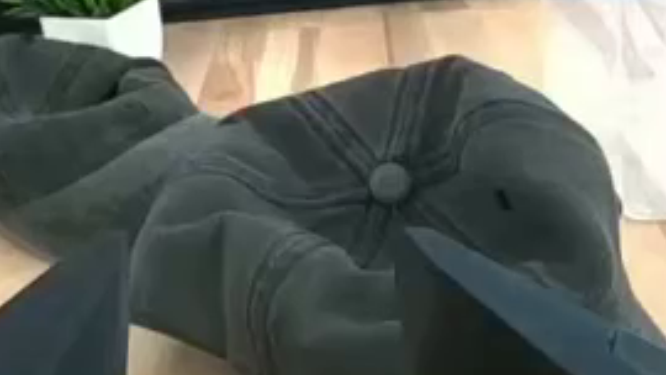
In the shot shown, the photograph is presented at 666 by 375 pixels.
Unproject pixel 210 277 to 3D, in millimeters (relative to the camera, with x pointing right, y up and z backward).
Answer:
(-44, -32, -284)

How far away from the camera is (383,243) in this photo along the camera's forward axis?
30.0 centimetres

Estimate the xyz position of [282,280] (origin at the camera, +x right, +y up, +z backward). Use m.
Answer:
(-0.018, -0.030, -0.269)

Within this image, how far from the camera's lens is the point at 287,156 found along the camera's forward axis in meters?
0.316

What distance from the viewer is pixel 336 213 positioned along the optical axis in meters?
0.304

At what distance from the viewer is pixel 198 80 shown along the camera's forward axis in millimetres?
605

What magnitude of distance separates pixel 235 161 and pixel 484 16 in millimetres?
419

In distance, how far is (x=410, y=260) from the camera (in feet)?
0.340

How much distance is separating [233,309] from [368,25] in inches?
17.55

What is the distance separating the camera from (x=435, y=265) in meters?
0.096

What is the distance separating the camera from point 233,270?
0.911ft

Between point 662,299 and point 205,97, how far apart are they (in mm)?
332

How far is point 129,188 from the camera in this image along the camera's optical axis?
0.369 meters

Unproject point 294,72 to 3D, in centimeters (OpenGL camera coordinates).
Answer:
(-3.1, 8.7, -60.6)

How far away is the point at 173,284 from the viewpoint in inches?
11.36

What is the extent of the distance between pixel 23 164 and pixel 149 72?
109 mm
